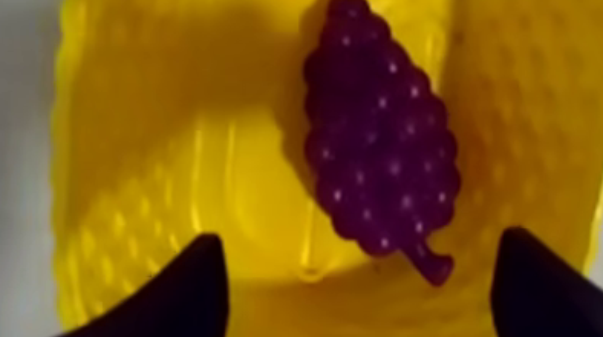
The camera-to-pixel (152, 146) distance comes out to 0.26 m.
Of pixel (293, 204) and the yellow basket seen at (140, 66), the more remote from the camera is pixel (293, 204).
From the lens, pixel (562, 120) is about 0.21 m away.
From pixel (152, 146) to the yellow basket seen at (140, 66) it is 0.04 m.
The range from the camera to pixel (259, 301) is 0.30 m.
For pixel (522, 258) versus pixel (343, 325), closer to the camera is pixel (522, 258).
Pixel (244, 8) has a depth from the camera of 0.28 m.
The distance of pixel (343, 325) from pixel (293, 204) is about 0.07 m.
